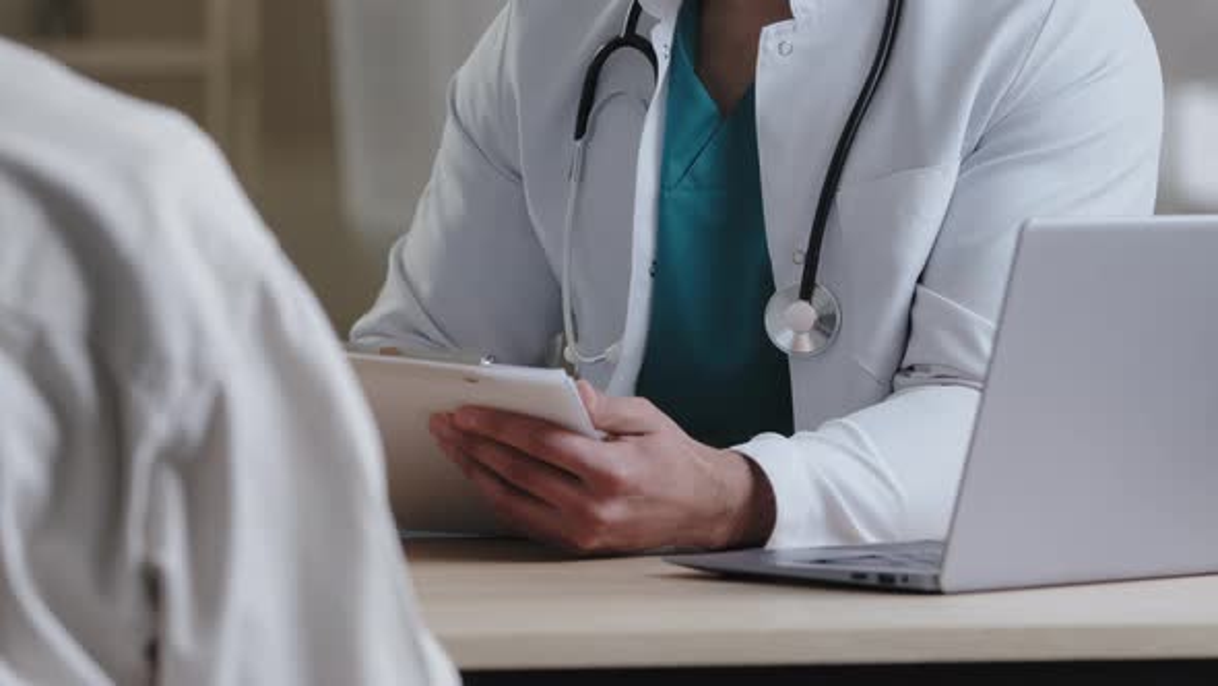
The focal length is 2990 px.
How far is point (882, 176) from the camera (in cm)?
180.5
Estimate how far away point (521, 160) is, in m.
1.978
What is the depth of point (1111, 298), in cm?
132.3
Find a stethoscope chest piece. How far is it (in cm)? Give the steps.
Pixel: (804, 321)
Endpoints: (766, 325), (841, 319)
Span in pixels = √((841 - 766)² + (325 - 319)²) = 75 px
True span ≈ 4.5 cm
Distance from the camera = focal length · true span / span in pixels = 2990 · 4.5 / 75 = 179.4 cm
